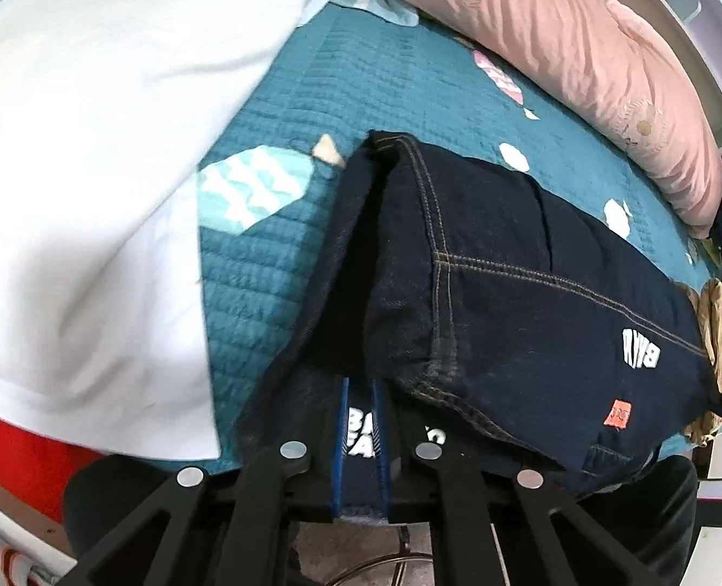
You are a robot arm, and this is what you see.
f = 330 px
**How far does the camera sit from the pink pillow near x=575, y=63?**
Maybe 34.6 cm.

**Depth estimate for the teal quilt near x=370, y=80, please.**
30.2 cm, roughly.

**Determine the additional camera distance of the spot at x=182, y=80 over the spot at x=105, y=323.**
About 5.2 cm.

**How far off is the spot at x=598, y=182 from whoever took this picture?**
About 42.0 cm.

